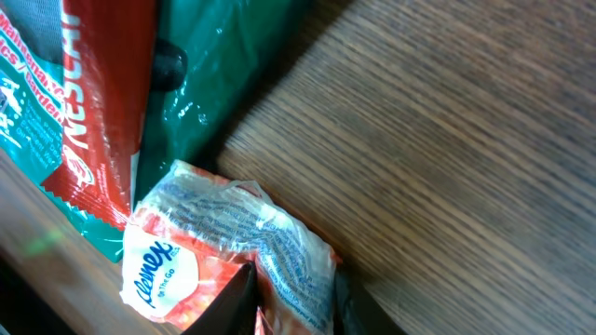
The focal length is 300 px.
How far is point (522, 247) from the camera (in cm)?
7.0
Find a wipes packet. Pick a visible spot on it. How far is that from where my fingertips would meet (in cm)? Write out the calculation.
Where the fingertips would meet: at (294, 277), depth ≈ 9.5 cm
Wipes packet: at (209, 224), depth ≈ 8.2 cm
Ahead = object depth - fingertip depth = 8.2 - 9.5 = -1.3 cm
Right of the fingertips ≈ -2.3 cm
Down from the fingertips ≈ -1.9 cm
Straight-line distance = √(ahead² + right² + down²) = √((-1.3)² + (-2.3)² + (-1.9)²) = 3.3 cm
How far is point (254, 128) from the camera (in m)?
0.09
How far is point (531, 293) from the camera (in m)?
0.07
